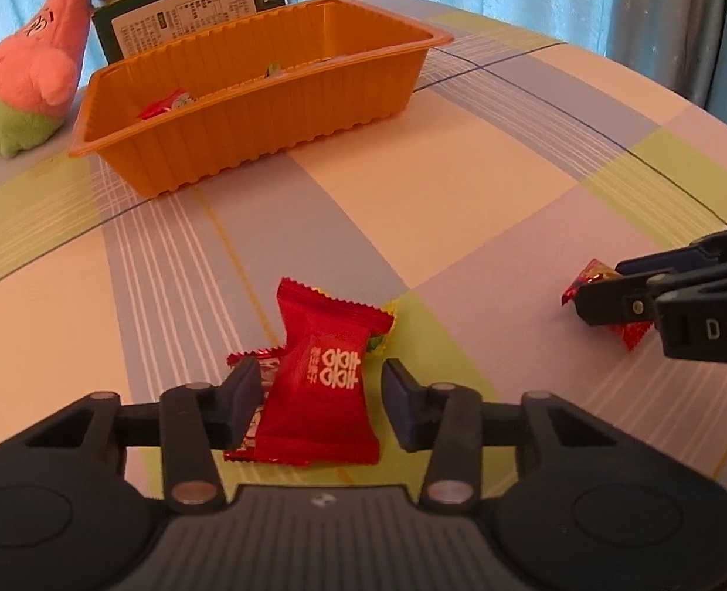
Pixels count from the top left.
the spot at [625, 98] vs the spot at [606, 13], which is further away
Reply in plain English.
Between the spot at [606, 13] and the spot at [625, 98], the one that lies farther from the camera is the spot at [606, 13].

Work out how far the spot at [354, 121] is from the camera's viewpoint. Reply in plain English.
The spot at [354, 121] lies at roughly 303 millimeters from the camera.

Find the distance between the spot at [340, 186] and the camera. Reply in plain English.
From where the picture was taken, the spot at [340, 186] is about 273 millimeters away.

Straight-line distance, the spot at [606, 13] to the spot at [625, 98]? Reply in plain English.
Straight-line distance, the spot at [606, 13] to the spot at [625, 98]: 732 millimeters.

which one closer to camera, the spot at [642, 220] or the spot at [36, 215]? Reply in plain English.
Looking at the spot at [642, 220] and the spot at [36, 215], the camera sits closer to the spot at [642, 220].

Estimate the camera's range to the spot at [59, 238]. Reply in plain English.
The spot at [59, 238] sits 265 millimeters from the camera.

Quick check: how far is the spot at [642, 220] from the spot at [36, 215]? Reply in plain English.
The distance from the spot at [642, 220] to the spot at [36, 215] is 452 millimeters.

